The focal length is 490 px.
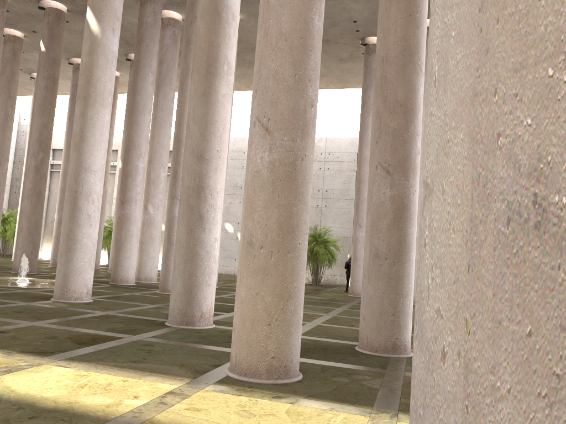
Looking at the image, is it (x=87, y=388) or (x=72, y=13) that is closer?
(x=87, y=388)

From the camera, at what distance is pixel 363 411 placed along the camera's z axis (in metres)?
4.50

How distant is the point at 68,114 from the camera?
24635 mm

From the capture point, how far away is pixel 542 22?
1.06 metres

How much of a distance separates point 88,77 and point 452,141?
11.5m

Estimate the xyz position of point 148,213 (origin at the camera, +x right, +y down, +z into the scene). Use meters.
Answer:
(-5.06, 0.05, 18.43)

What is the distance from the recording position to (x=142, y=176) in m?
17.0

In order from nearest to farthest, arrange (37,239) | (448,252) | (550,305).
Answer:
(550,305), (448,252), (37,239)

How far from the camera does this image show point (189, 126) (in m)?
8.90

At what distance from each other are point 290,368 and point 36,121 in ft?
56.0

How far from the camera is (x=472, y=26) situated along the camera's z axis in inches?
47.2

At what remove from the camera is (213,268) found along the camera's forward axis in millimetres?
8769

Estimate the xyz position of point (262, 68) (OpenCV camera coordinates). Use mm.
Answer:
(-233, -1658, 5668)

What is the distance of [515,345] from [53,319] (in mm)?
8581

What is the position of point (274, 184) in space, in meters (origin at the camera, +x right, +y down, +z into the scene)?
(-0.10, -0.30, 5.44)

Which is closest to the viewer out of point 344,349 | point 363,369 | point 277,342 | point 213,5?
point 277,342

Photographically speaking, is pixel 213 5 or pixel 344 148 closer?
pixel 213 5

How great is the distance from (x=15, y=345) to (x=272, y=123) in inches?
166

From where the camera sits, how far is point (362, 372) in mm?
6040

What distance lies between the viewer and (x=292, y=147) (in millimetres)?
5491

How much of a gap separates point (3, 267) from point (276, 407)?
20142 millimetres

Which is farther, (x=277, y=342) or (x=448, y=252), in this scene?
(x=277, y=342)

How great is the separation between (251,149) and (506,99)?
4667 mm
